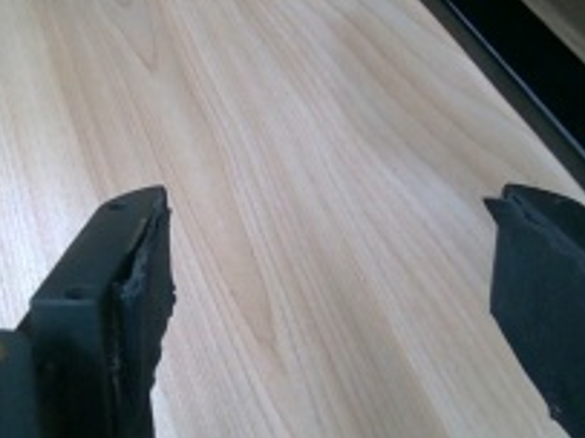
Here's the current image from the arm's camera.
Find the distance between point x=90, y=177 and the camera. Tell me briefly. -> Around 25.5 cm.
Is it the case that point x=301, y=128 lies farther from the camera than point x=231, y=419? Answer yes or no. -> yes
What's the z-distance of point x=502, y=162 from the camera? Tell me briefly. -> Approximately 23.8 cm.
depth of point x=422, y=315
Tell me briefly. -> Roughly 21.2 cm.
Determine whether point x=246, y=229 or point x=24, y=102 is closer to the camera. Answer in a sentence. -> I'd say point x=246, y=229.
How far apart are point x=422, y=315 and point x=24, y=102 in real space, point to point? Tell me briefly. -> Roughly 19.8 cm in a straight line.
